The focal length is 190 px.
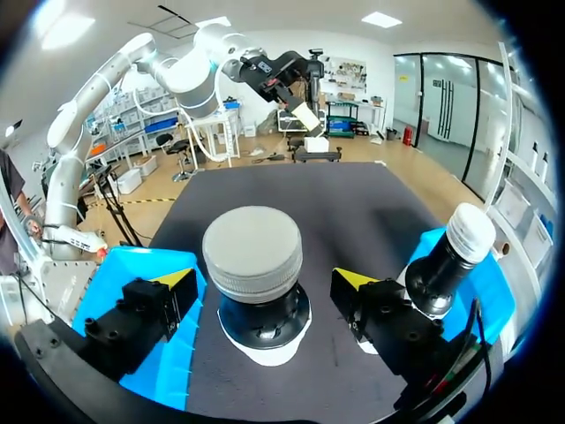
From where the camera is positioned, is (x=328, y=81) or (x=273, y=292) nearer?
(x=273, y=292)

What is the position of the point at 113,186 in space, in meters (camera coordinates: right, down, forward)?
(-2.274, -0.283, 1.954)

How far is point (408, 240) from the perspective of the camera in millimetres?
300

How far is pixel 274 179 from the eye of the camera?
51.5 cm

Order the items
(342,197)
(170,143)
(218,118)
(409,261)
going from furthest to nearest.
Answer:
(170,143) → (218,118) → (342,197) → (409,261)

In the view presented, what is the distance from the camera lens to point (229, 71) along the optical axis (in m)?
0.29

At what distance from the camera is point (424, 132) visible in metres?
2.72

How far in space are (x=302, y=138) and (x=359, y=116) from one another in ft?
6.65

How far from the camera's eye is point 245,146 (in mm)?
3175

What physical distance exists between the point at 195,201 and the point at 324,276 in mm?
350

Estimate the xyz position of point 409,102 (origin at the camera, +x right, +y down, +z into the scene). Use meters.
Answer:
(3.121, -2.379, 2.878)

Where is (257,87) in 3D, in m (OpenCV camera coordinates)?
(-0.025, -0.207, 0.276)

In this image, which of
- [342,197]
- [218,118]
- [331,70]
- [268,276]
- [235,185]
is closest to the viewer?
[268,276]

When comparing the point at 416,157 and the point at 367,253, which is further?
the point at 416,157

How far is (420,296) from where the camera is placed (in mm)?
93

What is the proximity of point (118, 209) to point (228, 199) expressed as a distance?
1.07m

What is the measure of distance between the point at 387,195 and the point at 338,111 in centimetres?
384.8

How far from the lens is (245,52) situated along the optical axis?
0.839ft

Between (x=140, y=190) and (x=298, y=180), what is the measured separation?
8.115 feet

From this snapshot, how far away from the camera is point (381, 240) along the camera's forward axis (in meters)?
0.31

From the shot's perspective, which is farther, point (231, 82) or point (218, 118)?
point (231, 82)

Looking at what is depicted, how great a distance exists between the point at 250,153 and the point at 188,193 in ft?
8.28

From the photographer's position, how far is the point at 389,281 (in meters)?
0.07
